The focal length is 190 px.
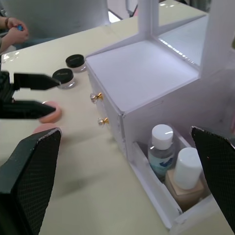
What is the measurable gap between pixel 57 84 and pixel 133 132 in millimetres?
172

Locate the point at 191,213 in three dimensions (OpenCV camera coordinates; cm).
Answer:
(7.4, 9.7, 19.6)

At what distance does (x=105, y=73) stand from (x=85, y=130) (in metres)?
0.13

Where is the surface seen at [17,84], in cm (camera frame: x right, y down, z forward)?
(-16.6, -5.4, 31.1)

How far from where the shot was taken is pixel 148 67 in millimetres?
290

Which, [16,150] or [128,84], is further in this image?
[128,84]

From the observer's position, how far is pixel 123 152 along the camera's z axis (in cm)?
31.8

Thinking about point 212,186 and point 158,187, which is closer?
point 212,186

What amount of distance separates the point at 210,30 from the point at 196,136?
0.15 m

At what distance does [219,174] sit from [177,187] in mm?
146

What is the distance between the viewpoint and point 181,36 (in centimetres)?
33.2

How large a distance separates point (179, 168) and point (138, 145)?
7.9 centimetres

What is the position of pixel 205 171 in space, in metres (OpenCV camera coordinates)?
(0.041, 0.025, 0.092)

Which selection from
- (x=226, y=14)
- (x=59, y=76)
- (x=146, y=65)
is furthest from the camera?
(x=59, y=76)

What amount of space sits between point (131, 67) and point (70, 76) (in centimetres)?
22.8

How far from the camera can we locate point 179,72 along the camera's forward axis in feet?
0.88

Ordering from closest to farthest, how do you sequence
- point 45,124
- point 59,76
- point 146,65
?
point 146,65, point 45,124, point 59,76

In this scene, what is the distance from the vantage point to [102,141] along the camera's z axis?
35.7 centimetres

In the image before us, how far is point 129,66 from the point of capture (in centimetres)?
29.9

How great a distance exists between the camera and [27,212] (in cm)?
6.2

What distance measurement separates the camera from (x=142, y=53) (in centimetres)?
32.2

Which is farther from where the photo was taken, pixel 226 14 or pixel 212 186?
pixel 226 14

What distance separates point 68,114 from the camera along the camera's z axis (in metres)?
0.41
